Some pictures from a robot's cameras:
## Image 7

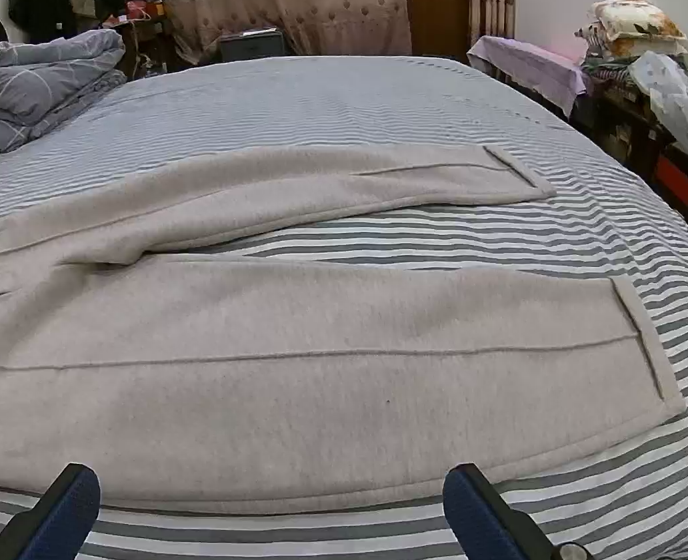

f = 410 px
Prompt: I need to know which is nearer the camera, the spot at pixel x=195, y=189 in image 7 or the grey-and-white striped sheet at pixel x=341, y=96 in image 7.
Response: Of the two, the spot at pixel x=195, y=189 in image 7 and the grey-and-white striped sheet at pixel x=341, y=96 in image 7, the one nearest the camera is the spot at pixel x=195, y=189 in image 7.

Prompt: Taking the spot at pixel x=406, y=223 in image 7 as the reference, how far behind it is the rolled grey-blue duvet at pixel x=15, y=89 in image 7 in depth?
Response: Along the optical axis, the rolled grey-blue duvet at pixel x=15, y=89 in image 7 is offset behind the spot at pixel x=406, y=223 in image 7 by 317 mm.

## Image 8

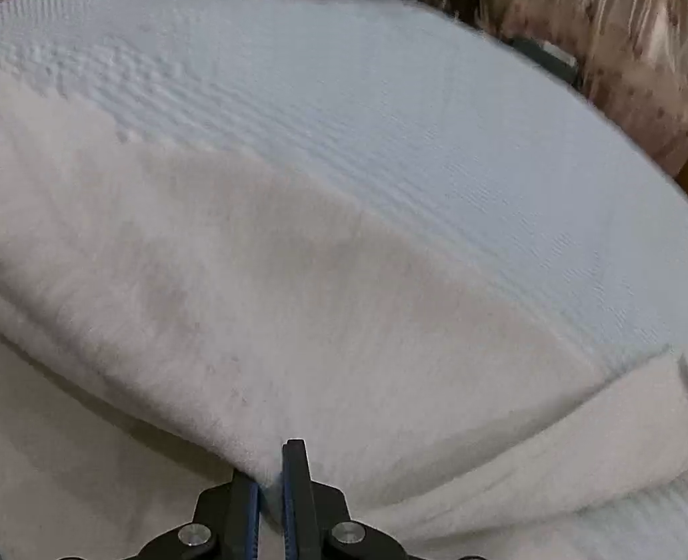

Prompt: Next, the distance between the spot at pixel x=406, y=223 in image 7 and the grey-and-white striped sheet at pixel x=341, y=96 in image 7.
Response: The direct distance between the spot at pixel x=406, y=223 in image 7 and the grey-and-white striped sheet at pixel x=341, y=96 in image 7 works out to 542 mm.

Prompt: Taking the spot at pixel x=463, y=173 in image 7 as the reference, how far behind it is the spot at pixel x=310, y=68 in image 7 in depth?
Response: Relative to the spot at pixel x=463, y=173 in image 7, the spot at pixel x=310, y=68 in image 7 is further back by 612 mm.

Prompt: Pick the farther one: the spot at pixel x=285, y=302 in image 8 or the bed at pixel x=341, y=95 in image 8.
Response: Ranking the spot at pixel x=285, y=302 in image 8 and the bed at pixel x=341, y=95 in image 8 by depth, the farther comes out as the bed at pixel x=341, y=95 in image 8.

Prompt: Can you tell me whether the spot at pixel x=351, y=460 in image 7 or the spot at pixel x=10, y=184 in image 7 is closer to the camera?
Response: From the camera's viewpoint, the closer of the spot at pixel x=351, y=460 in image 7 and the spot at pixel x=10, y=184 in image 7 is the spot at pixel x=351, y=460 in image 7.

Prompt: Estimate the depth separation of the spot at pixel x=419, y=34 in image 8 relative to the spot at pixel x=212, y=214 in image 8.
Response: The spot at pixel x=419, y=34 in image 8 sits deeper in the scene than the spot at pixel x=212, y=214 in image 8, by 534 mm.

